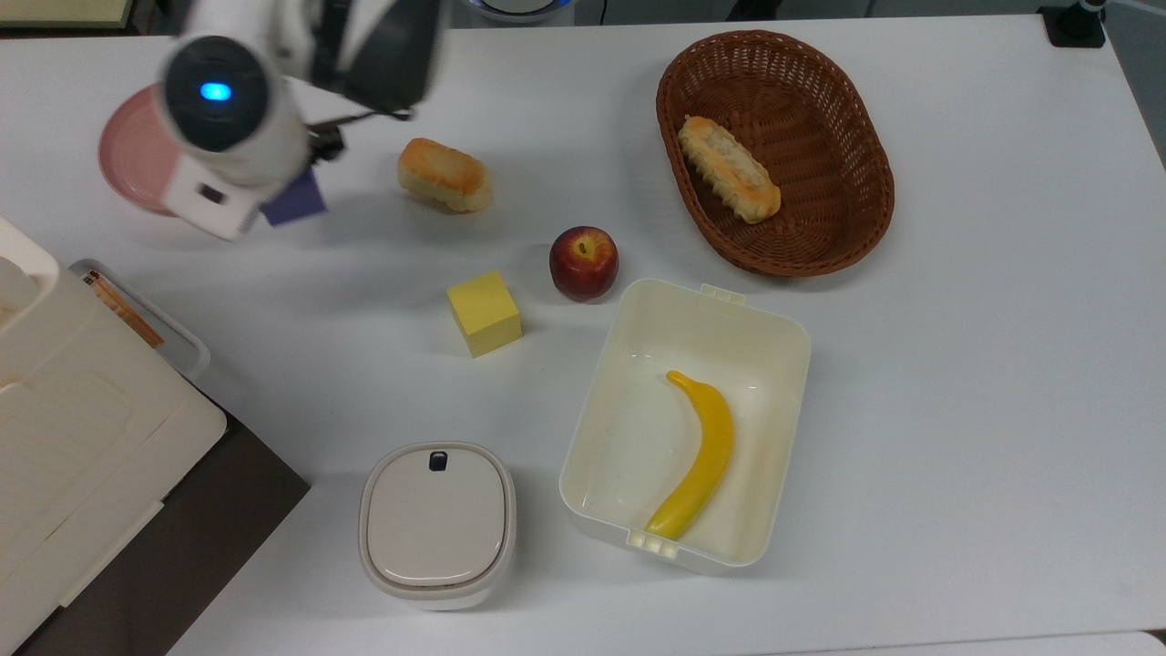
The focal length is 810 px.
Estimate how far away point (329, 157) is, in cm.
81.6
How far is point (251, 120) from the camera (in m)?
0.52
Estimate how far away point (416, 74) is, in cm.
58.2
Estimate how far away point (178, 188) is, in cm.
64.3
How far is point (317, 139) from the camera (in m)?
0.76
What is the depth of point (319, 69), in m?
0.57
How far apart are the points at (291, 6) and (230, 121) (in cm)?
9.4
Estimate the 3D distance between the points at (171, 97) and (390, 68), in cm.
14.2
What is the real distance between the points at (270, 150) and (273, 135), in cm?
1.7
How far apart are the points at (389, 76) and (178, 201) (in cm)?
21.3
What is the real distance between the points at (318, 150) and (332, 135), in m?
0.05
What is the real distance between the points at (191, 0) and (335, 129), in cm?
23.6
